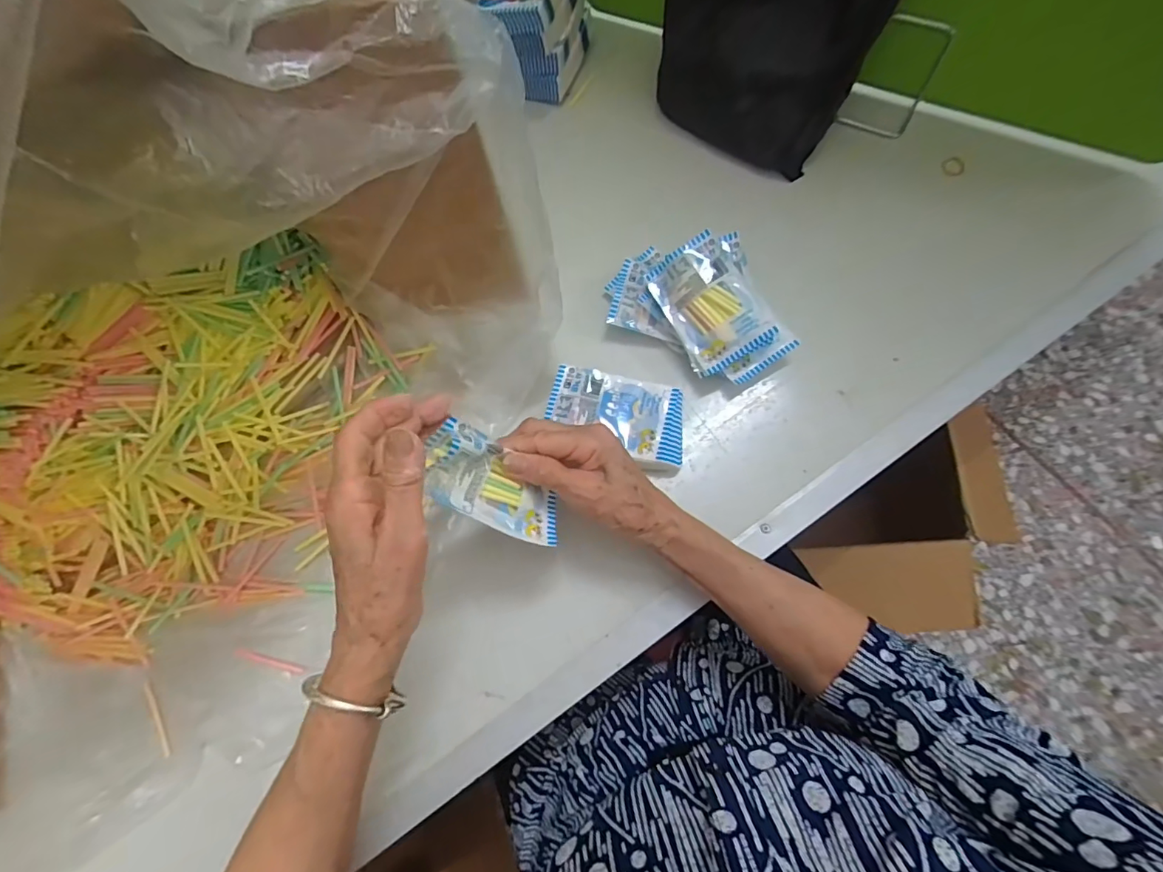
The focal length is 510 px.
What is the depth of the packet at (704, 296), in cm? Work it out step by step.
Endpoints: (680, 248), (743, 357)
True size ≈ 10.4 cm
Size in pixels = √((743 − 680)² + (357 − 248)²) = 126 px
Depth = focal length × true size / size in pixels = 510 × 10.4 / 126 = 42.1 cm
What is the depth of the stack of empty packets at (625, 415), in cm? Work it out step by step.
Endpoints: (545, 409), (683, 442)
True size ≈ 11.7 cm
Size in pixels = √((683 − 545)² + (442 − 409)²) = 142 px
Depth = focal length × true size / size in pixels = 510 × 11.7 / 142 = 42.0 cm
